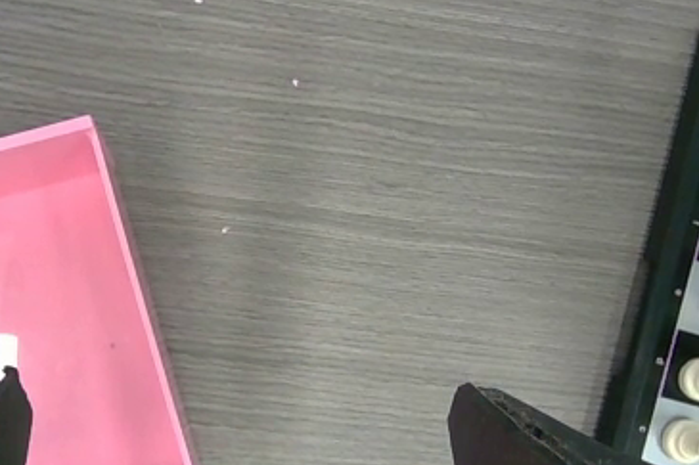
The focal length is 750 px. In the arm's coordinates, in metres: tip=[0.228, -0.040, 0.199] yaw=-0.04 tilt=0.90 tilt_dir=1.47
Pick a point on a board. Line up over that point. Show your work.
Board: at (686, 263)
Going straight down, the gripper lands at: (215, 360)
Error right in the picture ~ 0.208 m
Error up in the picture ~ 0.043 m
Picture right, in the arm's axes = (cos(yaw), sin(yaw)) = (cos(-0.04), sin(-0.04)) = (0.999, -0.040)
Picture up, in the arm's axes = (-sin(yaw), cos(yaw)) = (0.040, 0.999)
Move = error right * picture right + error up * picture up = 0.208 * (0.999, -0.040) + 0.043 * (0.040, 0.999) = (0.210, 0.035) m
Target = tip + move = (0.228, -0.040) + (0.210, 0.035) = (0.438, -0.005) m
Length of the move = sqrt(0.210**2 + 0.035**2) = 0.213 m
Lined up before the move (within 0.02 m)? 0.213 >= 0.02, so no
